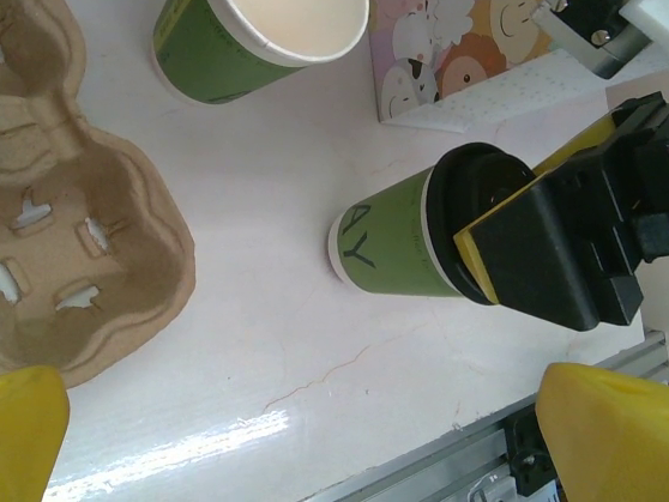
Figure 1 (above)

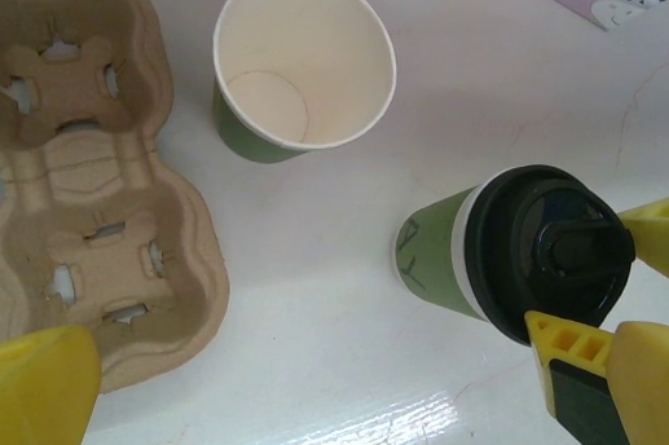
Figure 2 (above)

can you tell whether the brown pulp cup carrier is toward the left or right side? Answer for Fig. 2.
left
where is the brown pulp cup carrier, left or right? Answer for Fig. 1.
left
